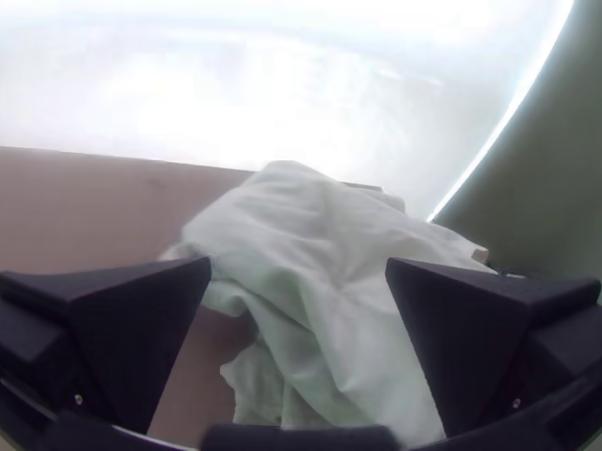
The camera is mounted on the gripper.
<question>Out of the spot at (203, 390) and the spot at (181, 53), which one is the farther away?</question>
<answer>the spot at (181, 53)</answer>
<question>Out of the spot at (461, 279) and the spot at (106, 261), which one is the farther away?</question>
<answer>the spot at (106, 261)</answer>
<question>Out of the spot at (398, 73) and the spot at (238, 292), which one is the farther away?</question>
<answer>the spot at (398, 73)</answer>
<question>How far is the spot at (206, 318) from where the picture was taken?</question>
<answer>9.8 in</answer>
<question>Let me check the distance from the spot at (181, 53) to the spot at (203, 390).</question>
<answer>18.4 in</answer>
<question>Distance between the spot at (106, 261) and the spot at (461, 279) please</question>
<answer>11.9 in</answer>
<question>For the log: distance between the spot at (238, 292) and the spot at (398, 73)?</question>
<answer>17.6 in</answer>
